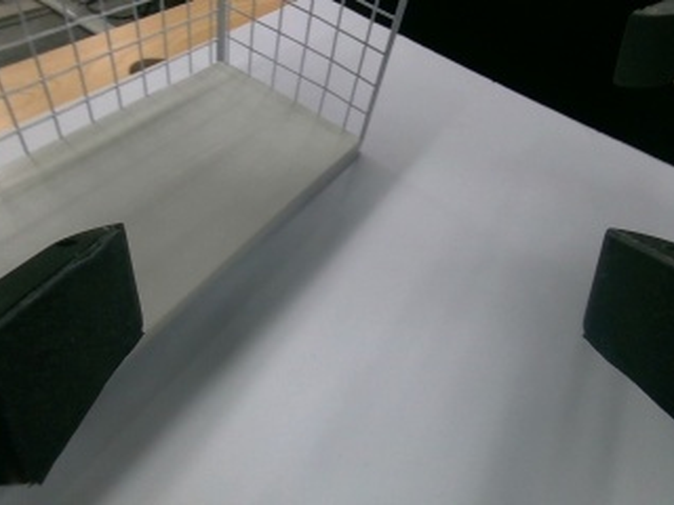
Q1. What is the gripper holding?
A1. Nothing

Q2. Ranking the pale board floor at (203, 177) and the spot at pixel (228, 413) by distance from the camera, which comes out farther?
A2. The pale board floor at (203, 177).

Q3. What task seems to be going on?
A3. No clear task is visible; the open gripper is just over a white surface beside a wire-sided rack.

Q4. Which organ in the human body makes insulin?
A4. The pancreas

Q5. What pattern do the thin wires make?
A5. A square grid

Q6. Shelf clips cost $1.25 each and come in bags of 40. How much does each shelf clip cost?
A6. Each shelf clip costs $1.25.

